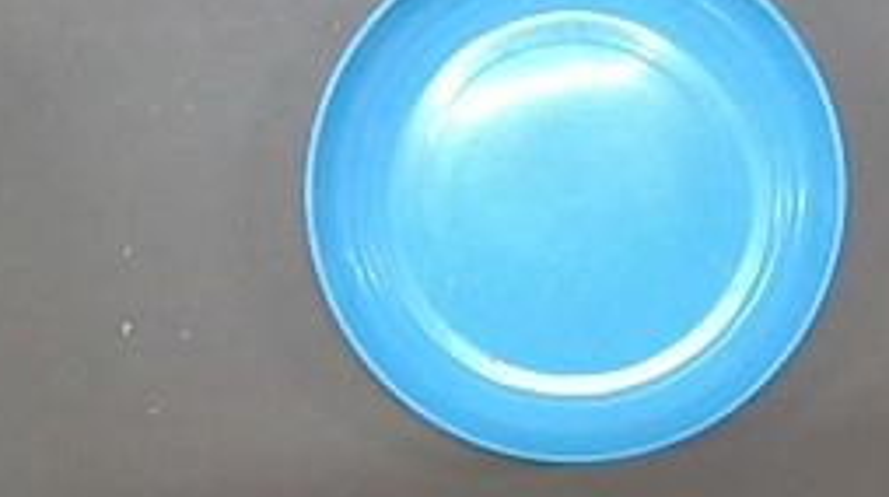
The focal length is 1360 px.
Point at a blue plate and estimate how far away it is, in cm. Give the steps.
Location: (575, 155)
Edges: (309, 192), (845, 192)
Span in pixels = 845 - 309 = 536 px
True span: about 19.8 cm
Distance = focal length * true span / span in pixels = 1360 * 19.8 / 536 = 50.2 cm
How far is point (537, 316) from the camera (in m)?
0.518
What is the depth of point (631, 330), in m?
0.518
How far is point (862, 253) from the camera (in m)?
0.527
